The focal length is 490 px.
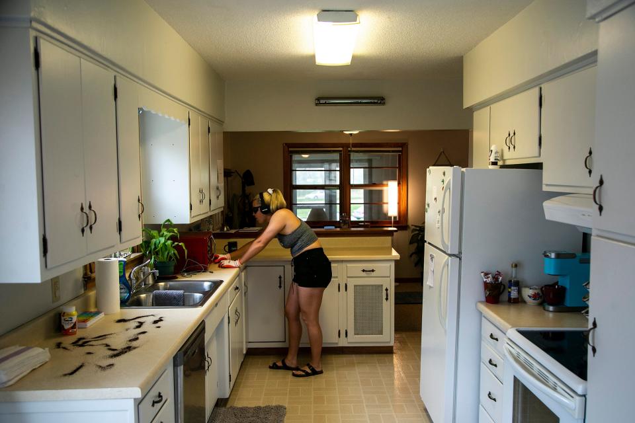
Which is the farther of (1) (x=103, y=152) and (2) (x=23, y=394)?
(1) (x=103, y=152)

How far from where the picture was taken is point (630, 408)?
1477 millimetres

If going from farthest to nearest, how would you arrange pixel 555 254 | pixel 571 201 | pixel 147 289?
pixel 147 289 → pixel 555 254 → pixel 571 201

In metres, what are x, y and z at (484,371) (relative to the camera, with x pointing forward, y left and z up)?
(2.84, -0.96, -0.92)

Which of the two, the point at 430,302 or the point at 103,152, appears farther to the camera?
the point at 430,302

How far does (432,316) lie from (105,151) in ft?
7.57

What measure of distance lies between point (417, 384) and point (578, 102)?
2.52 m

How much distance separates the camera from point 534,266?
2.97 metres

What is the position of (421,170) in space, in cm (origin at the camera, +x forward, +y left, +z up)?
(771, -162, 64)

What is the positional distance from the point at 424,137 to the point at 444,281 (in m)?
4.95

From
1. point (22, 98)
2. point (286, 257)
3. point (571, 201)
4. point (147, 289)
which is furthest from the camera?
point (286, 257)

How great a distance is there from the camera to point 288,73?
14.7 feet

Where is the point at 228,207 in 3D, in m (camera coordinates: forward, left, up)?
(6.94, 1.25, 0.05)

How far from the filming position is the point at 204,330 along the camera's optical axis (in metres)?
2.71

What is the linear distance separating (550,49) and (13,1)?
2.33m

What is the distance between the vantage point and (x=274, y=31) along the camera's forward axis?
10.5 feet

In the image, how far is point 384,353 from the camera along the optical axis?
15.1 ft

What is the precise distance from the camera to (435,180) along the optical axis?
329 cm

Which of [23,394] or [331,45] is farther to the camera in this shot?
[331,45]

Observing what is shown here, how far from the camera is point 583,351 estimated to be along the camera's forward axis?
2.10 meters

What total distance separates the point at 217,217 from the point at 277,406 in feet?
7.66

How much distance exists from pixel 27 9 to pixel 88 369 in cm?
127

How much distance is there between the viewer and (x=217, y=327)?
3.37m
